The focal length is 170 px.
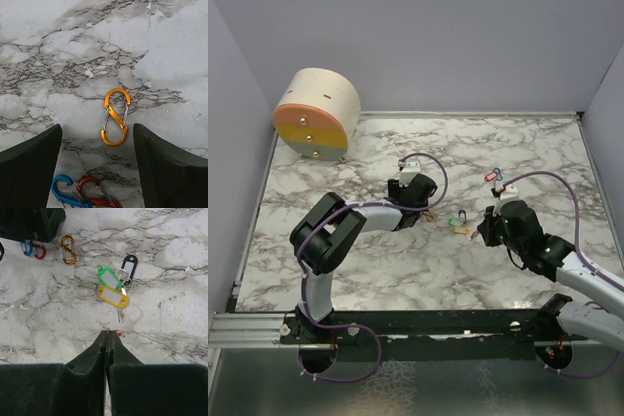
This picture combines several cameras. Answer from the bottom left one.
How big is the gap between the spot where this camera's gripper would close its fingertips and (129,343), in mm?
110

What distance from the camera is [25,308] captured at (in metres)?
0.30

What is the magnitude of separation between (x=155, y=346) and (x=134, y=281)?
101 millimetres

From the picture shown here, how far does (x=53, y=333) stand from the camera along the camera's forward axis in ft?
0.93

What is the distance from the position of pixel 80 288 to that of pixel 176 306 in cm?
14.9

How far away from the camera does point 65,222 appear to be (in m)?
0.30

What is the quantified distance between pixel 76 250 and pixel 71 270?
0.03 m

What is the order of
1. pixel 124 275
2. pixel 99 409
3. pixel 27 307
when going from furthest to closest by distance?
pixel 27 307, pixel 124 275, pixel 99 409

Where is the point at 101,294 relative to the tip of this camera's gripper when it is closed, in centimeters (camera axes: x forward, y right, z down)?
(11.4, -0.7, -4.5)

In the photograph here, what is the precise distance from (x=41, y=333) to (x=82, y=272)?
4.77 inches

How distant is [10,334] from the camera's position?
306mm

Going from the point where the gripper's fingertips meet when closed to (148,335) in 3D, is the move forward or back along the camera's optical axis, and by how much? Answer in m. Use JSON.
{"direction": "forward", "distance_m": 0.095}

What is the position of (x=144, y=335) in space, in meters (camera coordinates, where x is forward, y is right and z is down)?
(0.246, 0.060, 0.035)

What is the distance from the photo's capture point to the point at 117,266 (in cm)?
26.6

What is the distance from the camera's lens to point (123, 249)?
0.27 m

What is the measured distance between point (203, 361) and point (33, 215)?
294 mm

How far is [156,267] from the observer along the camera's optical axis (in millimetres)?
250

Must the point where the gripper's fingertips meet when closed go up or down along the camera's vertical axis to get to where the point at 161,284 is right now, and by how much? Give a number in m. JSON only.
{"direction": "up", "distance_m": 0.059}

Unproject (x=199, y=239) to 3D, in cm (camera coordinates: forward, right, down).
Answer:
(23.7, 13.9, -10.6)

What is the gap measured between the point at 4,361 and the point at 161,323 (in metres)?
0.27

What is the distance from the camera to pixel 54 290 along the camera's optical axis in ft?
0.95

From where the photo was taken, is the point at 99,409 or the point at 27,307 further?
the point at 27,307

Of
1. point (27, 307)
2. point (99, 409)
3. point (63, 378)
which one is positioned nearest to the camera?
point (63, 378)

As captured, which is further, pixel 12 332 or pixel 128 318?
pixel 12 332

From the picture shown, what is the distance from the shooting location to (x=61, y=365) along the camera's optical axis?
0.04 m

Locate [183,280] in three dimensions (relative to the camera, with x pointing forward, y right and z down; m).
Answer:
(0.239, 0.114, -0.046)
